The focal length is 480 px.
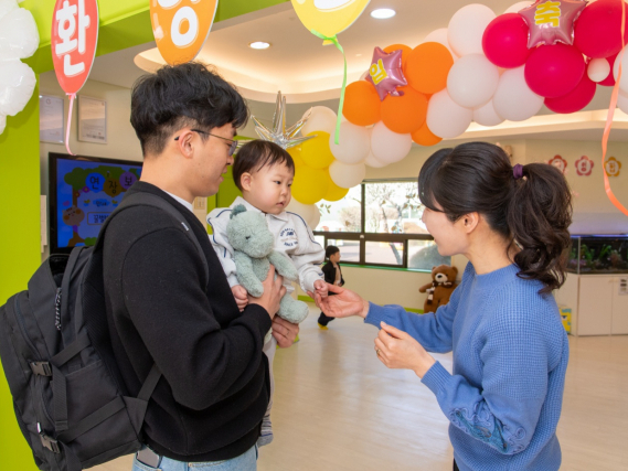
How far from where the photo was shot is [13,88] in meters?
2.19

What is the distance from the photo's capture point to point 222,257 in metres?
1.42

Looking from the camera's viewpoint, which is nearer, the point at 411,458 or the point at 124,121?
the point at 411,458

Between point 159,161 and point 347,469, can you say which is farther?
point 347,469

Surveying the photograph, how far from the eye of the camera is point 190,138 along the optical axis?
1.08 metres

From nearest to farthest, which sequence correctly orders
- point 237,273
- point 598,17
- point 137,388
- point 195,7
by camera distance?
1. point 137,388
2. point 237,273
3. point 195,7
4. point 598,17

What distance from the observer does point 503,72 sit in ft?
8.91

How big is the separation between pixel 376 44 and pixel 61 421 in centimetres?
414

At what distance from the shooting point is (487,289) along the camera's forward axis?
120 centimetres

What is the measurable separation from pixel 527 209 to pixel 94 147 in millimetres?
4019

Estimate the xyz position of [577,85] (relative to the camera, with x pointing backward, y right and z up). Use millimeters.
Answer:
(-2568, 1403, 799)

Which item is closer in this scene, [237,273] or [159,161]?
[159,161]

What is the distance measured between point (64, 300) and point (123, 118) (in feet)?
12.5

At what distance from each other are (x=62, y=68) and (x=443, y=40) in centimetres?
215

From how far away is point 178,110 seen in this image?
3.50 feet

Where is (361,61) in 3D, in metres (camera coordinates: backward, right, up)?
(-4.97, 0.49, 1.82)

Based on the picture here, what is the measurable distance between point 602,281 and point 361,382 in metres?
3.95

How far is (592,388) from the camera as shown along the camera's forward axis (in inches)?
171

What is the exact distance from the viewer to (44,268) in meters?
1.15

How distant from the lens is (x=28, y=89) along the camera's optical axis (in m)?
2.24

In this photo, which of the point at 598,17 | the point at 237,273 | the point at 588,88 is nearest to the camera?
the point at 237,273

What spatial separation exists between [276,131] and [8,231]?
6.06 ft

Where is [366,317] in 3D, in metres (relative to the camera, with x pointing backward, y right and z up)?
(-1.67, 0.19, -0.29)
